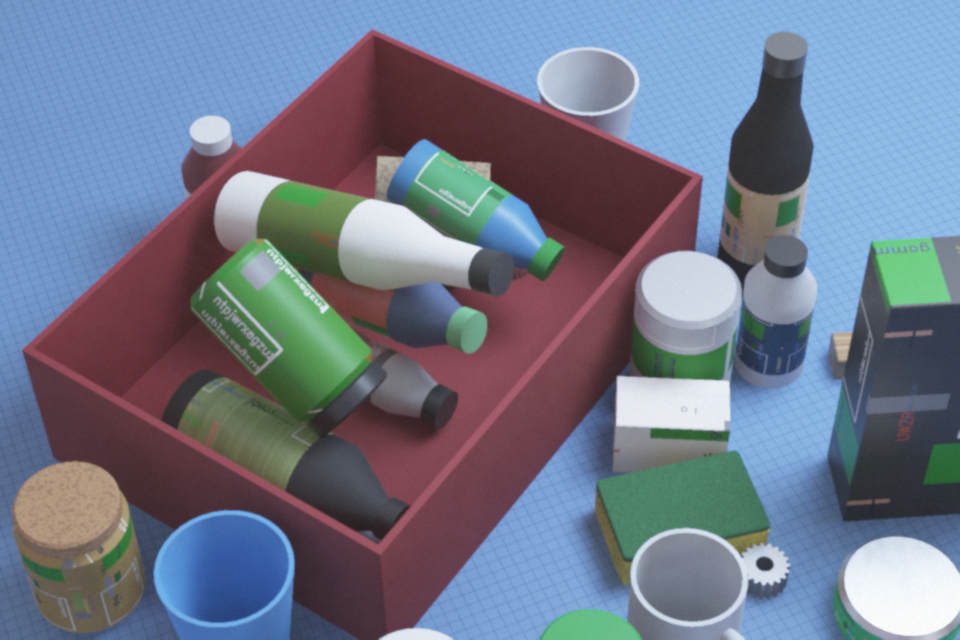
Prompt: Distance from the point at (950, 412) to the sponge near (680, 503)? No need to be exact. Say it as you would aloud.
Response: Nineteen centimetres.

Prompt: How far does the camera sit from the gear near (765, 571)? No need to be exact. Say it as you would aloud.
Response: One hundred thirty-one centimetres.

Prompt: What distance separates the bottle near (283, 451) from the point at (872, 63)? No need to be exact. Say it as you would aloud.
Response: Sixty-eight centimetres.

